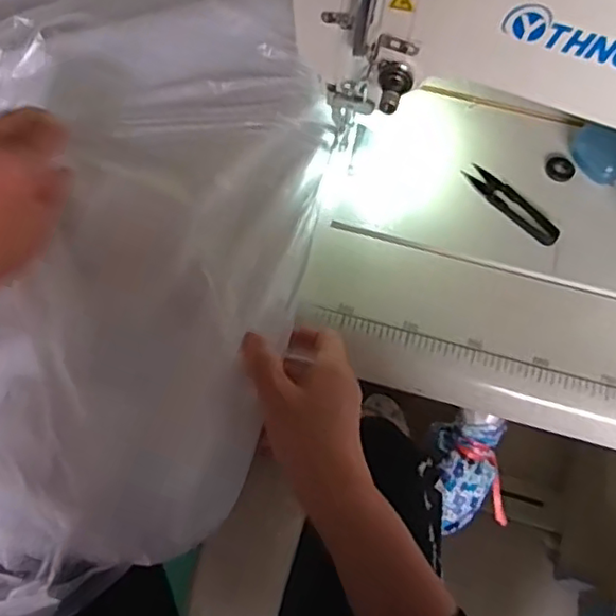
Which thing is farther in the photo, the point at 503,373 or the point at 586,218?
the point at 586,218

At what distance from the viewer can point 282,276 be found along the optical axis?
1.589 feet

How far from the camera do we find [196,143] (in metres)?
0.525

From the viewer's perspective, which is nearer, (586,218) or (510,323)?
(510,323)

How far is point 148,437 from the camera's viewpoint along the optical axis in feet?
1.448

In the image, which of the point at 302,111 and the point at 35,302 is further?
the point at 302,111

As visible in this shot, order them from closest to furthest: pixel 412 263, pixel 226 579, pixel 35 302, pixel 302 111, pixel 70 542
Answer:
pixel 70 542
pixel 35 302
pixel 412 263
pixel 302 111
pixel 226 579

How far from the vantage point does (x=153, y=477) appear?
1.436 feet

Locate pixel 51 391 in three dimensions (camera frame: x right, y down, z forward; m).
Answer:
(-0.179, 0.058, 0.448)

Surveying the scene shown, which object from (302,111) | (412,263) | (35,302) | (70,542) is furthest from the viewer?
(302,111)

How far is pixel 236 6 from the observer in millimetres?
593

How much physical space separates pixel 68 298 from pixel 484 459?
0.465 m

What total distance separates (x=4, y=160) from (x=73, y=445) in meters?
0.190

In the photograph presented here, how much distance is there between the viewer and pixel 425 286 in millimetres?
511

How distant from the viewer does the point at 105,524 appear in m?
0.425

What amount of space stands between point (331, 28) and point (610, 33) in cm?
17.2

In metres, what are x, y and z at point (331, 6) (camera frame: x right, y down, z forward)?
(0.015, -0.194, 0.418)

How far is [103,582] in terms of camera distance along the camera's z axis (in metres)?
0.420

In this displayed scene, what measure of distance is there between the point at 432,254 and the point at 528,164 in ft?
0.476

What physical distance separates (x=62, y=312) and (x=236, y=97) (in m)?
0.240

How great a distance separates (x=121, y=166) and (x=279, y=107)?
0.488 feet

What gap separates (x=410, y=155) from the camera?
58.3cm

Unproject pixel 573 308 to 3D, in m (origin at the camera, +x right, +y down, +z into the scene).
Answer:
(0.213, 0.000, 0.519)
